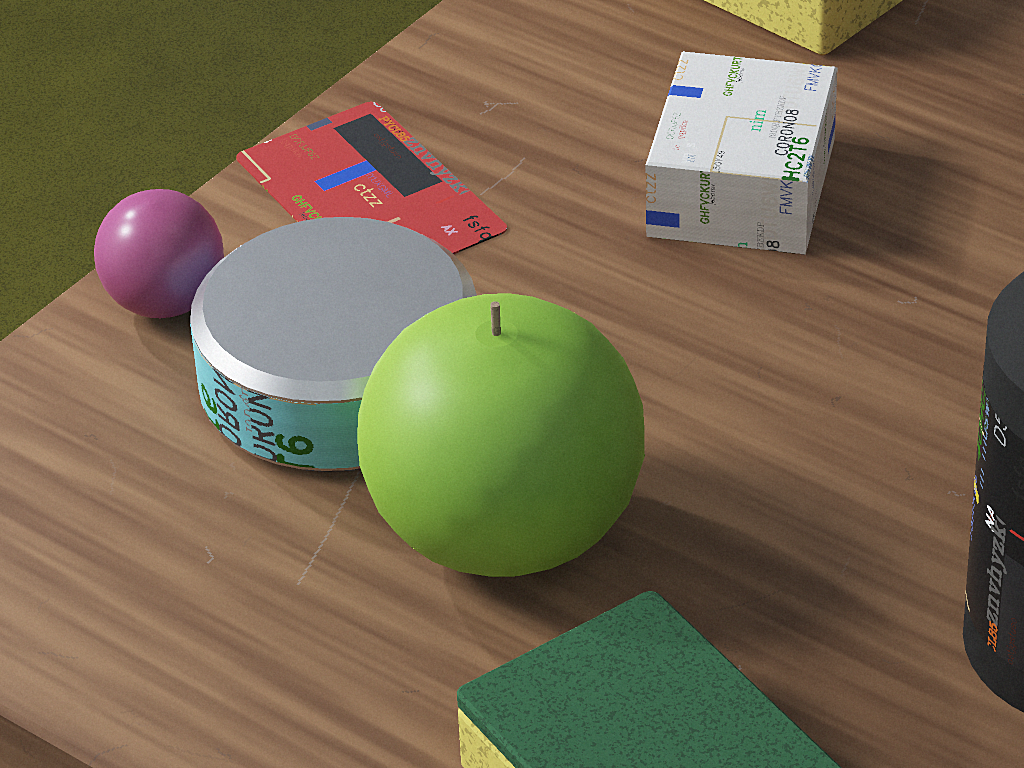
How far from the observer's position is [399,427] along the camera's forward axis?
883 mm

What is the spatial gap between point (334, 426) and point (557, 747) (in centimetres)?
14.9

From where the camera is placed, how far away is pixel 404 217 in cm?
104.9

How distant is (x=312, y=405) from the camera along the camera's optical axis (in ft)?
3.07

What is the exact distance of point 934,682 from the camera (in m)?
0.89

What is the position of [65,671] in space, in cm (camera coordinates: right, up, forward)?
(-12.3, -7.9, 90.0)

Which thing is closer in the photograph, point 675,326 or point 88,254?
point 675,326

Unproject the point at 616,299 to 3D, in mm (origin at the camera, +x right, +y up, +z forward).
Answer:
(32, 26, 1015)

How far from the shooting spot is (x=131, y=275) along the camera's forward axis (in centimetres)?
99.0

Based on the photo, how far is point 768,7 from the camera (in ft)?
3.65

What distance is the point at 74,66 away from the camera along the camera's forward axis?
2454 millimetres

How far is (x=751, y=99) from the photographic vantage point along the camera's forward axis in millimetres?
1042

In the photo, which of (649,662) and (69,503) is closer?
(649,662)

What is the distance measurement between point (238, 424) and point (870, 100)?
263 mm

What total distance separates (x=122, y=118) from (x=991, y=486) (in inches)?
64.01

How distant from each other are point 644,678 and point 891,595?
0.315 feet

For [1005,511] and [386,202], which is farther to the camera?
[386,202]
